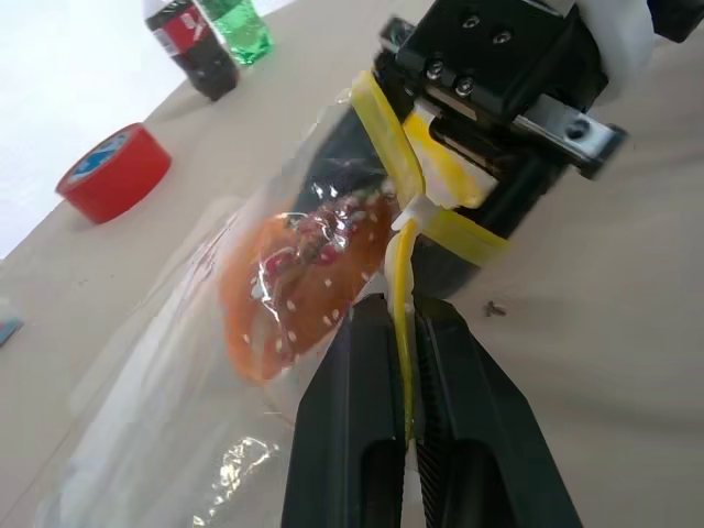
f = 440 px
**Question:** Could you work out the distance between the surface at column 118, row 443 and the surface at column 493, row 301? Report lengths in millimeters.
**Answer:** 184 mm

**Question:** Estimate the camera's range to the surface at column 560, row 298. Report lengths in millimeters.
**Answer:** 142 mm

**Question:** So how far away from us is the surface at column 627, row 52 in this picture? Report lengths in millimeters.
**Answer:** 110 mm

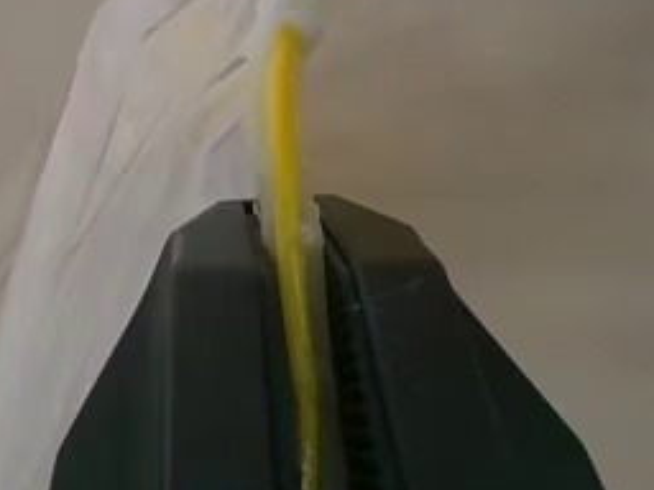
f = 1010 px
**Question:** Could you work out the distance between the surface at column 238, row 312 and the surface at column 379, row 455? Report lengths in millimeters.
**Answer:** 15 mm

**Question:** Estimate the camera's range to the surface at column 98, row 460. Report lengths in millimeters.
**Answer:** 67 mm

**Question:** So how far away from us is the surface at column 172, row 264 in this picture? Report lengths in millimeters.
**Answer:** 80 mm

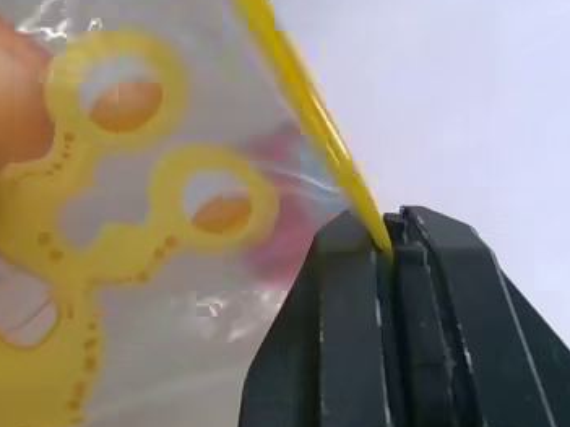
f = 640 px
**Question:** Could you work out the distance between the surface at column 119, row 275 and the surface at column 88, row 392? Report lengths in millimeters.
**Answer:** 27 mm

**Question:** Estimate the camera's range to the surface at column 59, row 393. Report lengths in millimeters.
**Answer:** 141 mm

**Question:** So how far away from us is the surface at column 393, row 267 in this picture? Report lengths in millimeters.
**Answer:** 78 mm

